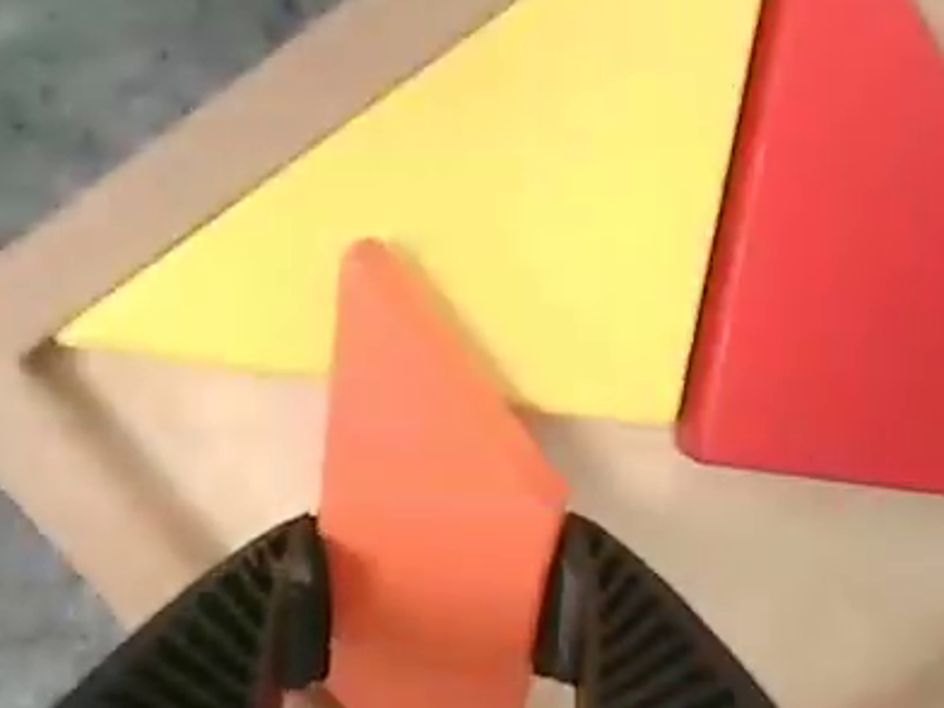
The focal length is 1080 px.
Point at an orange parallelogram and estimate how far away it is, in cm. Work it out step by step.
Location: (427, 502)
Edge pixels: (325, 541), (549, 560)
Span in the image = √((549 - 325)² + (560 - 541)²) = 225 px
Actual span ≈ 2.4 cm
Distance from the camera = focal length · actual span / span in the image = 1080 · 2.4 / 225 = 11.5 cm
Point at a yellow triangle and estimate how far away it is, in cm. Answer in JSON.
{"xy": [511, 191], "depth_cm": 11.9}
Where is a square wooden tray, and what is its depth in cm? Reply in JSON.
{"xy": [8, 408], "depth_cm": 11.5}
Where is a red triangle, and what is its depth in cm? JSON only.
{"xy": [872, 285], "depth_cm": 12.7}
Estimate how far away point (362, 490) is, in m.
0.114
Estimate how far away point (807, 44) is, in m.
0.121
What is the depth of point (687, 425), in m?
0.128
